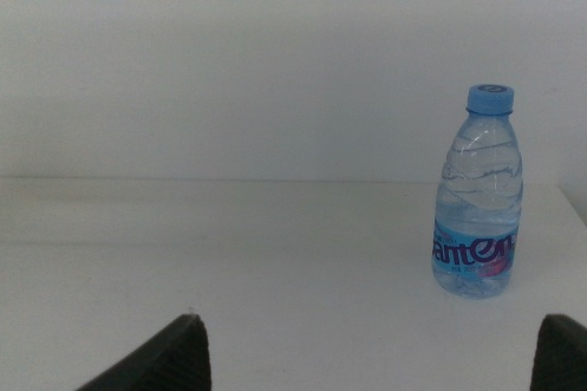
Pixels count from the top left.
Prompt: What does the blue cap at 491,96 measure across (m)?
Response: Side to side, the width of the blue cap at 491,96 is about 0.03 m.

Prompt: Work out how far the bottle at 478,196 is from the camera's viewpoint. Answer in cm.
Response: Measured from the camera, the bottle at 478,196 is 40 cm away.

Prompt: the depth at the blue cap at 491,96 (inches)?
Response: Seen from the camera, the blue cap at 491,96 lies at a depth of 15 in.

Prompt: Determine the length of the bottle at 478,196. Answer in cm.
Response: Taking its longest dimension, the bottle at 478,196 measures about 17 cm.

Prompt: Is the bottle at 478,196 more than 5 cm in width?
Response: Yes.

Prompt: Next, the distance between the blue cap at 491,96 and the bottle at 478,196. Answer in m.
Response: Measured point to point, the blue cap at 491,96 and the bottle at 478,196 are 0.07 m apart.

